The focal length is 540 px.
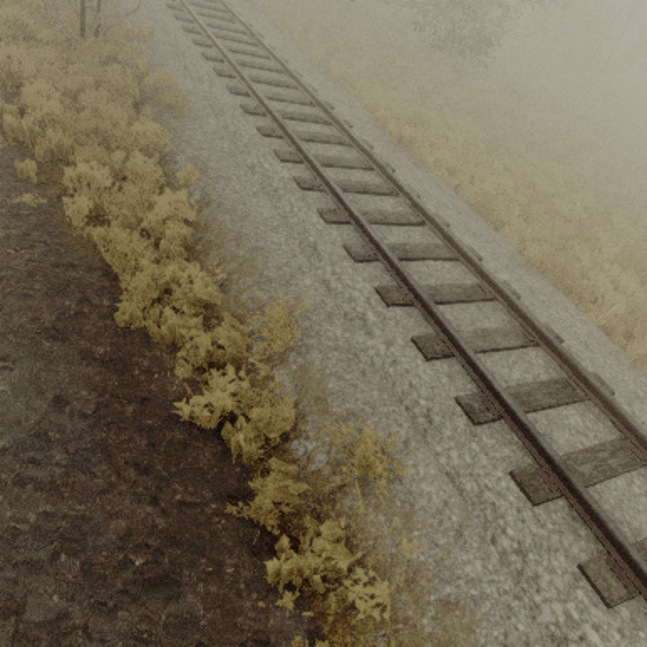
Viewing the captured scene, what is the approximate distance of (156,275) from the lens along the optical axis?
654 cm

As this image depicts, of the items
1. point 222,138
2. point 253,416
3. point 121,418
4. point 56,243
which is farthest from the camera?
point 222,138

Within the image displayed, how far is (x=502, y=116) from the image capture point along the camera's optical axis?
18599 mm

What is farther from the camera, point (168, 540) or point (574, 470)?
point (574, 470)

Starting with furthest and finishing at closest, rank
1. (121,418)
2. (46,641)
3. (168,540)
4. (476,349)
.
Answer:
(476,349), (121,418), (168,540), (46,641)

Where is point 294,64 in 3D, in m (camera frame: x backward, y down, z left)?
(-14.59, -7.00, 0.77)

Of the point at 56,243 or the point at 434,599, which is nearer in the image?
the point at 434,599

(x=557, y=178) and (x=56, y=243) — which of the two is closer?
(x=56, y=243)

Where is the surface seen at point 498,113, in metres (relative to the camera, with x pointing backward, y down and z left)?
(-17.32, -6.85, -5.73)

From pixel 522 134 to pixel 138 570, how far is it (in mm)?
16667

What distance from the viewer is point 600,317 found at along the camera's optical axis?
869 cm

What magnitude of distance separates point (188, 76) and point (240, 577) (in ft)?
35.4

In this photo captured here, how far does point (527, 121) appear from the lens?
19788mm

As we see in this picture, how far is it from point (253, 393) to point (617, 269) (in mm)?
8576

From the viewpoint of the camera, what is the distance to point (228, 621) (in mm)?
4304

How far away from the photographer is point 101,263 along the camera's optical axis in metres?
7.17

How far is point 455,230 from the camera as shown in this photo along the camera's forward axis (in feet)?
30.9

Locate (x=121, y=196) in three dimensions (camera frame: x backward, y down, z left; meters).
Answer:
(-7.41, -1.72, 2.73)

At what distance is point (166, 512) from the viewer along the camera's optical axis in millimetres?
4851

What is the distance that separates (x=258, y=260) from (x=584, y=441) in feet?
15.1

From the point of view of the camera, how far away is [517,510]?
501 centimetres

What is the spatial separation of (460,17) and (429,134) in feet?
27.0
